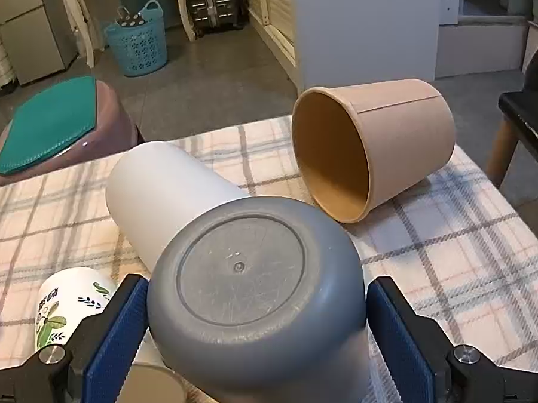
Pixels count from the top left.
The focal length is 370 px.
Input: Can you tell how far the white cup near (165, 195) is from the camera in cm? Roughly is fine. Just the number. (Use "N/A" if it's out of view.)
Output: 19
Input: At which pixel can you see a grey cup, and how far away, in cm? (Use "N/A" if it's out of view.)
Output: (260, 314), 9 centimetres
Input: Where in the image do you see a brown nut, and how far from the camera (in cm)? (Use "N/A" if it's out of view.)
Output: N/A
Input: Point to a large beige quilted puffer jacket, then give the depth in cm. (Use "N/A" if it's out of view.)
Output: N/A
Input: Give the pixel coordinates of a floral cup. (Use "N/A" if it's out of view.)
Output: (70, 307)
